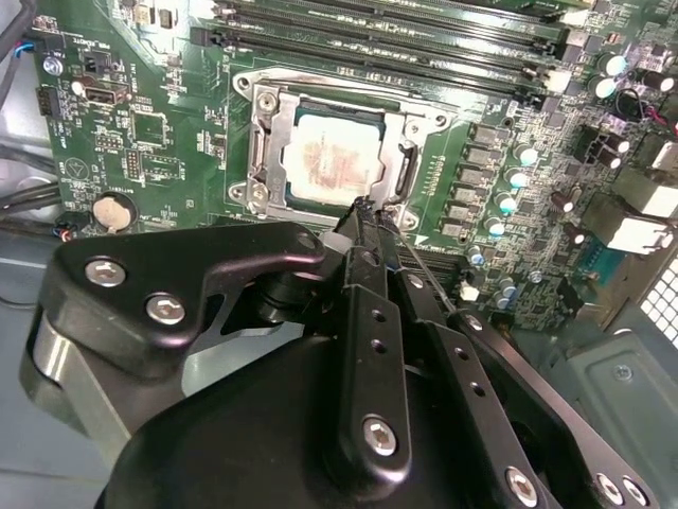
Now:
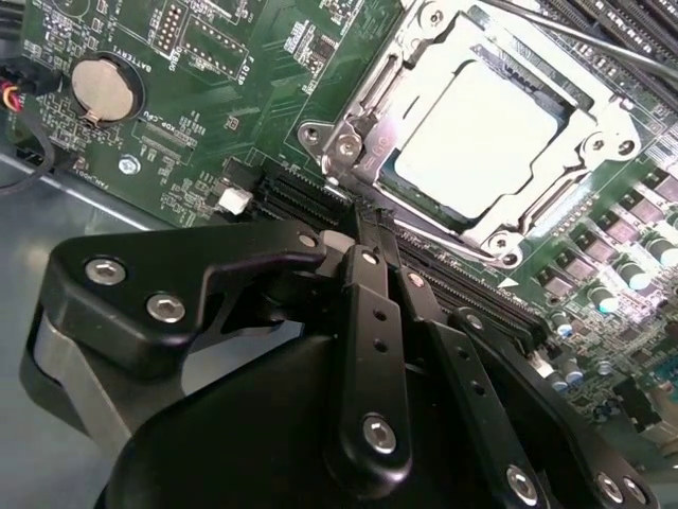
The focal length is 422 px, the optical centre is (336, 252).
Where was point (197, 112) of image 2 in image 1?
[168, 205]
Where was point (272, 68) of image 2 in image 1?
[197, 163]
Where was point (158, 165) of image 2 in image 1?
hidden
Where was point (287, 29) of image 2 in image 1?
[194, 139]
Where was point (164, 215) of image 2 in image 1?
hidden
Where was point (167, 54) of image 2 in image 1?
[138, 179]
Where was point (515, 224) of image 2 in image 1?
[397, 198]
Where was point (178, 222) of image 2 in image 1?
hidden
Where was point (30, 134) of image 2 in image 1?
hidden
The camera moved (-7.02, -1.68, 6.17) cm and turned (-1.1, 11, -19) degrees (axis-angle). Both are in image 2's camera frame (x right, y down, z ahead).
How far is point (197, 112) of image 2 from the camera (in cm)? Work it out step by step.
Match in image 1: (168, 205)
Lens distortion: small
With the camera's turn undone = (168, 205) rotated by (1.1, -11, 19) degrees = (95, 120)
Shift in x = 95 - 197 = -102 px
Pixels from centre = 95 - 336 = -241 px
Depth = (focal length * move right - pixels from centre * move ahead) / shift = (422 * (-7.02) - (-241) * 6.17) / (-102) = (-2962.44 - (-1486.97)) / (-102) = -1475.47 / (-102) = 14.5 cm
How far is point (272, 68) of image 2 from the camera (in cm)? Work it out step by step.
Match in image 1: (197, 163)
Lens distortion: small
With the camera's turn undone = (197, 163) rotated by (1.1, -11, 19) degrees = (143, 89)
Shift in x = 143 - 272 = -129 px
Pixels from centre = 143 - 336 = -193 px
Depth = (focal length * move right - pixels from centre * move ahead) / shift = (422 * (-7.02) - (-193) * 6.17) / (-129) = (-2962.44 - (-1190.81)) / (-129) = -1771.63 / (-129) = 13.7 cm
